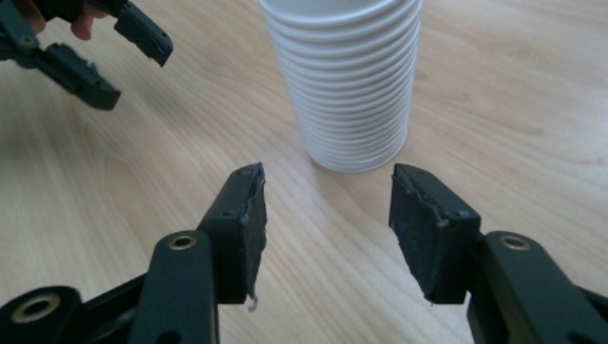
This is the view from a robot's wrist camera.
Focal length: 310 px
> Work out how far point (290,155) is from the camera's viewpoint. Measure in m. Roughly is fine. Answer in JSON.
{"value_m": 0.22}
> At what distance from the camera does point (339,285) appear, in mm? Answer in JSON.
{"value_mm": 169}
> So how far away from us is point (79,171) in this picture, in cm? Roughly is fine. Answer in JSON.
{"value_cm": 26}
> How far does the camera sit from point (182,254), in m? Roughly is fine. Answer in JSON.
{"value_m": 0.06}
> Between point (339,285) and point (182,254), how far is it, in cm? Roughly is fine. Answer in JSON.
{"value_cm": 12}
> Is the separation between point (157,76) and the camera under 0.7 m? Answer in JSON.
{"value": true}
